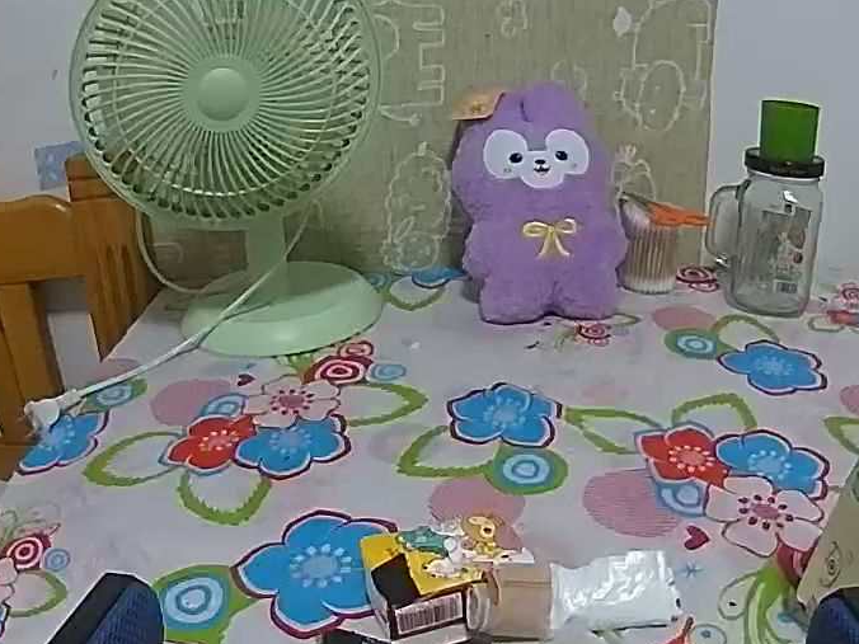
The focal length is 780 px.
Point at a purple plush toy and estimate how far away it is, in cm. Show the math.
Pixel: (547, 247)
Edge pixels: (469, 215), (610, 194)
Apparent size = √((610 - 469)² + (215 - 194)²) = 143 px
True size ≈ 12.3 cm
Depth = focal length · true size / apparent size = 780 · 12.3 / 143 = 67.1 cm
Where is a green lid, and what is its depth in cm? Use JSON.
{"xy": [787, 121], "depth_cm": 60.8}
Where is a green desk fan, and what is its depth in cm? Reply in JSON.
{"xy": [229, 57], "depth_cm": 46.8}
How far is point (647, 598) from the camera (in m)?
0.34
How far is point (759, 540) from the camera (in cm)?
39.4
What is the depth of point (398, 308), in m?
0.69
